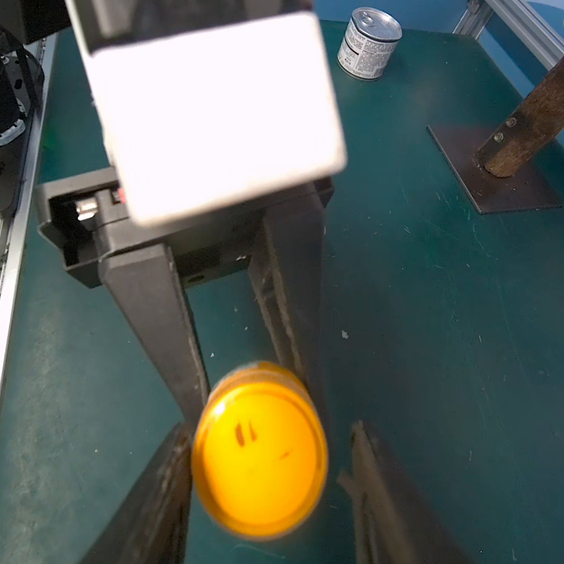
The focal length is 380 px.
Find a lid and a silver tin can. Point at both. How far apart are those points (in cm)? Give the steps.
Lid: at (258, 442), depth ≈ 8.9 cm
Silver tin can: at (373, 30), depth ≈ 53.0 cm
Offset in the image plane ≈ 35.1 cm
Depth offset = 53.0 − 8.9 = 44.1 cm
Straight-line distance = √(offset in the image plane² + depth offset²) = √(35.1² + 44.1²) = 56.4 cm
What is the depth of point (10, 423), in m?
0.250
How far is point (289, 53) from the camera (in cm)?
5.6
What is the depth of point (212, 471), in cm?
8.8
